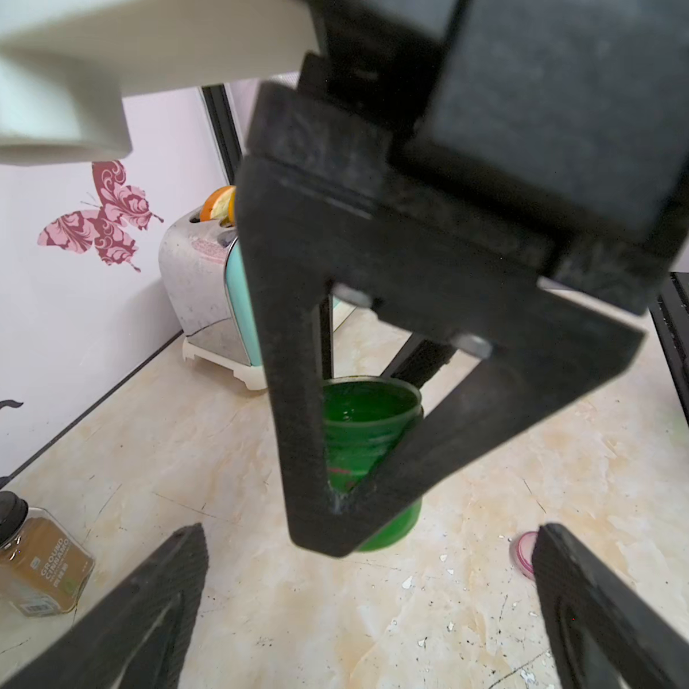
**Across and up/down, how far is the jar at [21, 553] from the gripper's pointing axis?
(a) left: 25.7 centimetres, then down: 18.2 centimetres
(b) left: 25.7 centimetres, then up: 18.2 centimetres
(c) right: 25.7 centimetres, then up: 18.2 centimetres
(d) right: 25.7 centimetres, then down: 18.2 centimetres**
a

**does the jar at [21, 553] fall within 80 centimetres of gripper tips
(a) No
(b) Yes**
b

